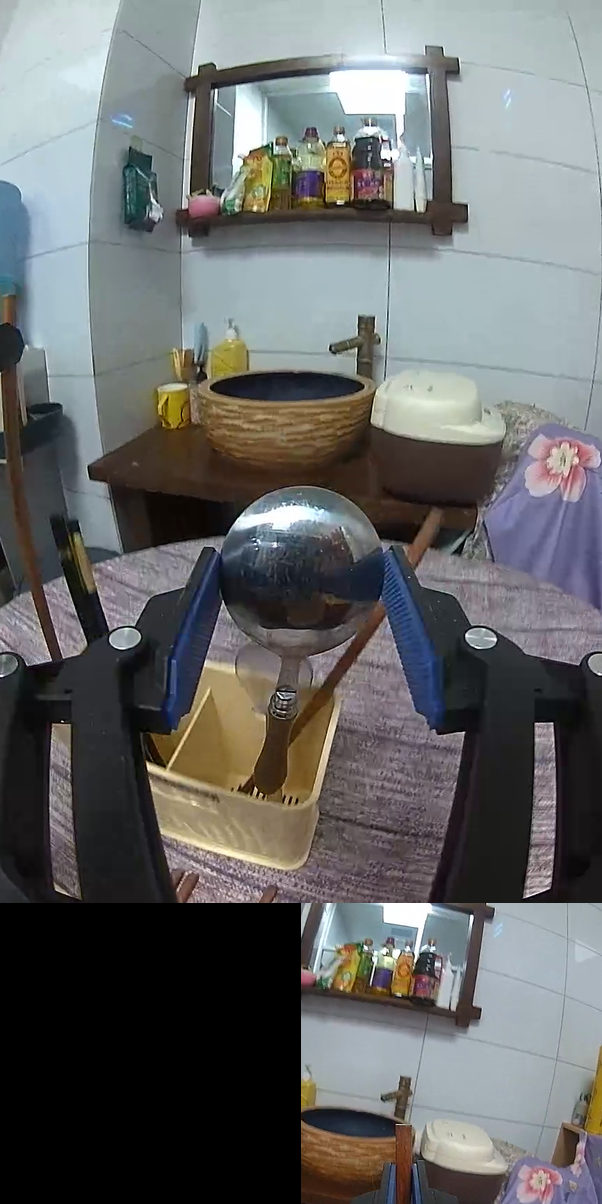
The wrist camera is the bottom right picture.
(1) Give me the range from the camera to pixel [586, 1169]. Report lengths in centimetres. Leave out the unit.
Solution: 97.2
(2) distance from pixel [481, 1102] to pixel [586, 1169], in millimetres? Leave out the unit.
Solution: 508
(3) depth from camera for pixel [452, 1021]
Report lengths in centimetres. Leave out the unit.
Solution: 115.8
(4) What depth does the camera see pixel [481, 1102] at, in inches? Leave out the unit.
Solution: 46.6
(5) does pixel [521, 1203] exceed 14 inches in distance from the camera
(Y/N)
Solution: Y
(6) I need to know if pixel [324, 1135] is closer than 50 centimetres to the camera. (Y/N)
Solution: N
